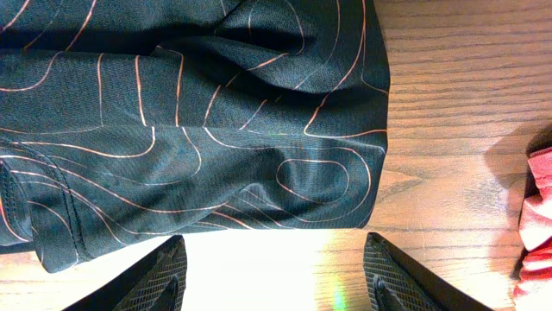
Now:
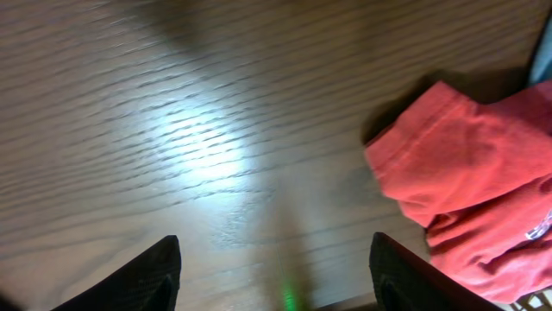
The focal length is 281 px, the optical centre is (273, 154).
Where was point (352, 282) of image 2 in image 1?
hidden
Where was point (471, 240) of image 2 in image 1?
out of view
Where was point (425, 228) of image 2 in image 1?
[527, 251]
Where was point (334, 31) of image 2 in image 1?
out of view
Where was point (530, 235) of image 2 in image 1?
out of view
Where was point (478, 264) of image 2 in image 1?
out of view
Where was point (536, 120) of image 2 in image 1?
out of view
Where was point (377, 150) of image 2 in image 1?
[544, 160]
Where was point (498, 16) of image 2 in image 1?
out of view
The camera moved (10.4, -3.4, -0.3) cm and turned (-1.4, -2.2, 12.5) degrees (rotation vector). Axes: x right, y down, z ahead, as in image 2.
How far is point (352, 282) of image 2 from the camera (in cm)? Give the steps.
In image 1: hidden, so can't triangulate
Depth by eye ≈ 25.6 cm
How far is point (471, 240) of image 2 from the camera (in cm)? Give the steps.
In image 1: out of view, so can't triangulate
Depth by eye ≈ 20.0 cm
